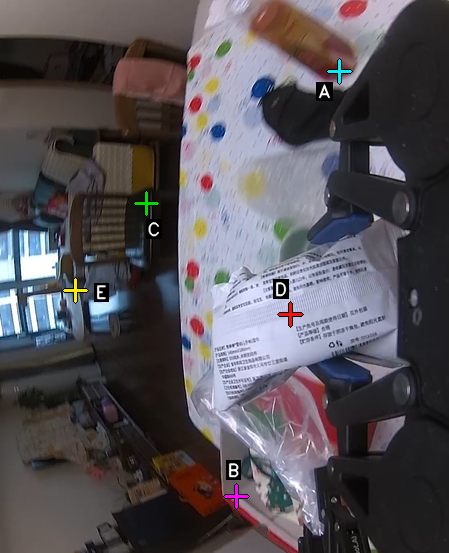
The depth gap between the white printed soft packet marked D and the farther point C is 140.1 centimeters.
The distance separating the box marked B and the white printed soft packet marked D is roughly 52.5 centimeters.
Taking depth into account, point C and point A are 133.6 centimeters apart.
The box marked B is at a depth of 47.5 centimeters.
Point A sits 32.0 centimeters from the camera.
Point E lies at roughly 308.0 centimeters from the camera.
